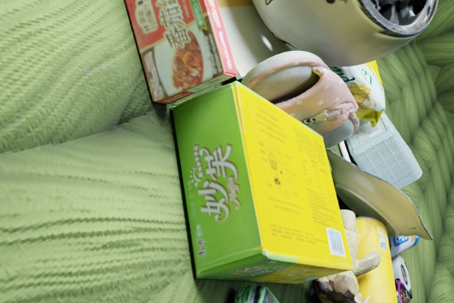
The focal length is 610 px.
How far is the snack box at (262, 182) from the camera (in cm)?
59.4
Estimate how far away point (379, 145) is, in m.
0.987
